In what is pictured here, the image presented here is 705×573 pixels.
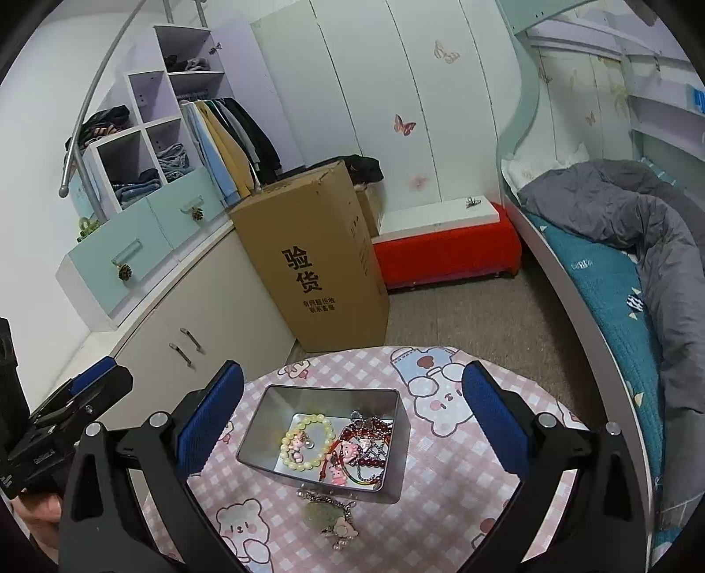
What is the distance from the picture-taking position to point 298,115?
1.32 m

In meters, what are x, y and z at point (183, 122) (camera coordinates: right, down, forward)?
(-0.751, -0.735, 0.876)

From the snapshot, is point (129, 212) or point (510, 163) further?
point (510, 163)

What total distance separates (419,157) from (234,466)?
5.114 ft

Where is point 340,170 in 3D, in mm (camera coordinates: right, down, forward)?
(-44, -482, 1055)

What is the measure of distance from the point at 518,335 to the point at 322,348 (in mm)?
963

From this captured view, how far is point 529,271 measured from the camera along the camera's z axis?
4.369ft

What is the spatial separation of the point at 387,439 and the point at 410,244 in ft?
3.83

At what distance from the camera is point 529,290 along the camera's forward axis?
1228mm

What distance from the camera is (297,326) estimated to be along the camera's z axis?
1.31 meters

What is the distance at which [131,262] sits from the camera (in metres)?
0.68

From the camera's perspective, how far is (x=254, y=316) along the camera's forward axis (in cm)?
111.4

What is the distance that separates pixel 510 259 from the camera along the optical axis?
126.5 centimetres

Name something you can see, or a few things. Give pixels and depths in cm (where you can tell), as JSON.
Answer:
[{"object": "tall cardboard box", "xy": [317, 265], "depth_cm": 107.2}, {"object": "pale bead bracelet", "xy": [294, 459]}, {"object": "pink checked cloth", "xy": [445, 476], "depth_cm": 19.4}, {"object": "pale green stone", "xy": [320, 514], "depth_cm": 19.0}, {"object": "metal tin", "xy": [256, 430], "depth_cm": 23.7}]

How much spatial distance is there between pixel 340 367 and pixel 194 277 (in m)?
0.74

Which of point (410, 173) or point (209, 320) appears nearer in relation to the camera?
point (209, 320)

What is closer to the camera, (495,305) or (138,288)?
(138,288)

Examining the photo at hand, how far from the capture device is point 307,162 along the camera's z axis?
1.50m
